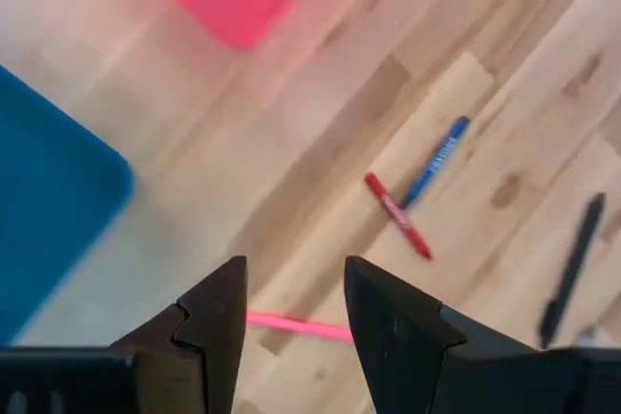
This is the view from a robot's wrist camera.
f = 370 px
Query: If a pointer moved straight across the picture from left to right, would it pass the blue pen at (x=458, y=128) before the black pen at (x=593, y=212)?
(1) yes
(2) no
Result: 1
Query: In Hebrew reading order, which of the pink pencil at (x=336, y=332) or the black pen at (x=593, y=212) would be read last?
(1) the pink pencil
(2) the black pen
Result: 1
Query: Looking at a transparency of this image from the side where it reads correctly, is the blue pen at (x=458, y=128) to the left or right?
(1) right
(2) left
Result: 1
